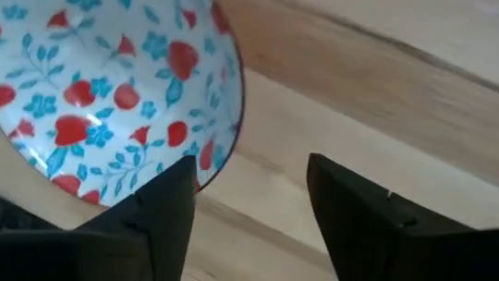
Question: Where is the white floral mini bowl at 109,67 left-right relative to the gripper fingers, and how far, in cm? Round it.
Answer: Probably 8 centimeters left.

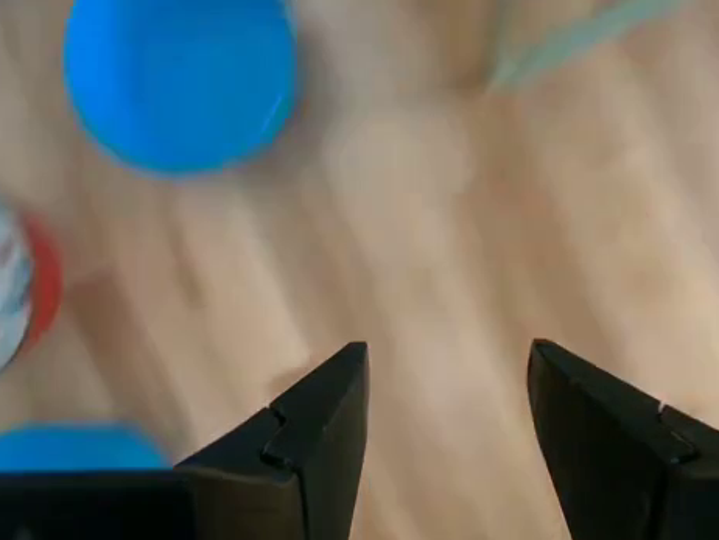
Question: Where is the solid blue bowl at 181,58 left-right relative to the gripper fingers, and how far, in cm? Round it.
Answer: Probably 14 centimeters left.

